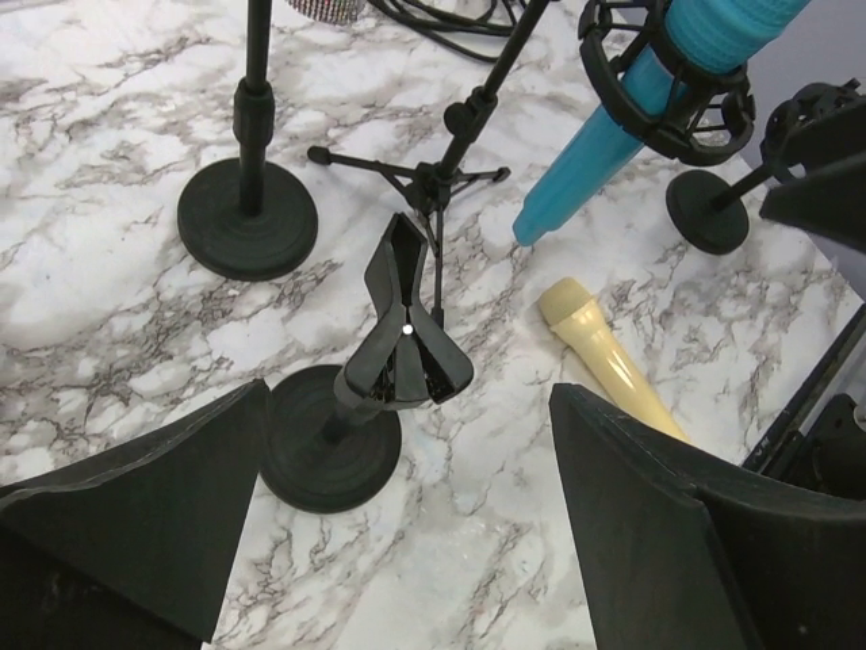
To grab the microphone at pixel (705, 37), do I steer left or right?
right
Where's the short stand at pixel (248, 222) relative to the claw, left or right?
left
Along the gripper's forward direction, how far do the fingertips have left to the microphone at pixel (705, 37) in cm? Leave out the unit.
15.0
